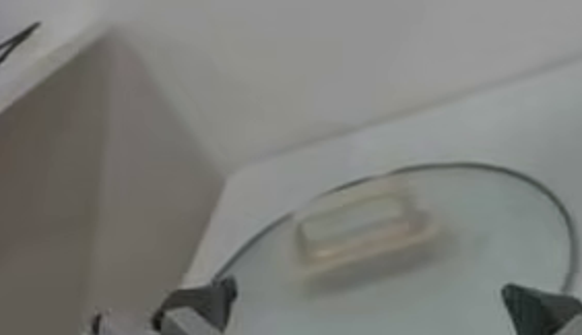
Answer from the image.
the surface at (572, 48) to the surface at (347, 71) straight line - 0.230 m
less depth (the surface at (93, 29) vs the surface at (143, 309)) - the surface at (93, 29)
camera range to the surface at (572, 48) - 0.658 m
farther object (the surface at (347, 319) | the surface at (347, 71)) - the surface at (347, 71)
